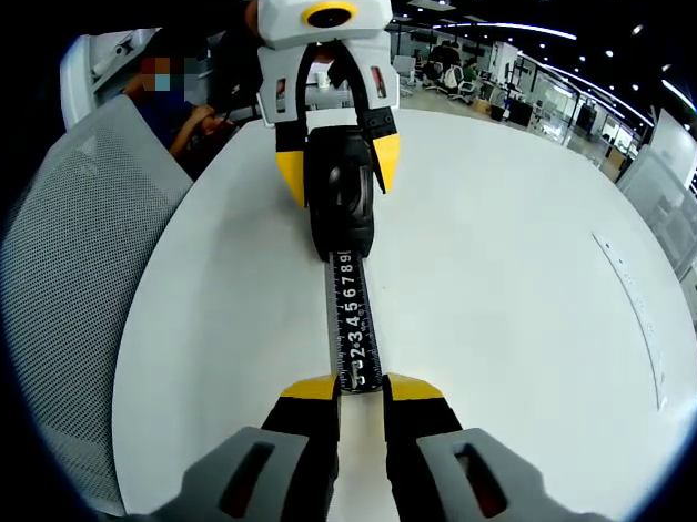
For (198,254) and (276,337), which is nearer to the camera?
(276,337)

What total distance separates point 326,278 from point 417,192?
141 millimetres

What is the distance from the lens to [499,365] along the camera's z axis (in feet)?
0.400

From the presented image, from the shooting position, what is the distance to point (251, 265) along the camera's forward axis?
0.179m

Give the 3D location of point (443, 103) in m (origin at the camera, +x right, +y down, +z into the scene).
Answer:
(1.670, -2.836, 3.281)

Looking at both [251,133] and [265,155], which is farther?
[251,133]

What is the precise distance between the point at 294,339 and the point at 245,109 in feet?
3.478

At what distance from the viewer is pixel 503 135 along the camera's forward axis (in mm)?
411

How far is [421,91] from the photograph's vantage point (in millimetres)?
3827

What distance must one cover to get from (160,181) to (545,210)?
1.718 feet

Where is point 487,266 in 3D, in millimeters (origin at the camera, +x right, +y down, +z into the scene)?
(116, 4, 173)

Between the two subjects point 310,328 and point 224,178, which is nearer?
point 310,328

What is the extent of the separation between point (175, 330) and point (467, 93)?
17.382 feet

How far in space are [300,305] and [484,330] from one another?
129 millimetres

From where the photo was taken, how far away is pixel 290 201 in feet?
0.752

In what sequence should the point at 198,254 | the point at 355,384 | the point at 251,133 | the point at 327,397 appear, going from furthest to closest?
the point at 251,133, the point at 198,254, the point at 355,384, the point at 327,397

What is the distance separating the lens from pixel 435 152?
12.02 inches

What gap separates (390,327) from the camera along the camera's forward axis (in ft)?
0.474

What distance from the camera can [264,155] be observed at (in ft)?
1.004

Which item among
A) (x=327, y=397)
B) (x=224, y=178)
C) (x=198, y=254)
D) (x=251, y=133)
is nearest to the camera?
(x=327, y=397)

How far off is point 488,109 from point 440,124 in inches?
169.73

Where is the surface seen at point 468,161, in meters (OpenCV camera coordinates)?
(0.177, -0.149, 0.294)

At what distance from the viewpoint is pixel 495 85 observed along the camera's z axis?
283.4 centimetres
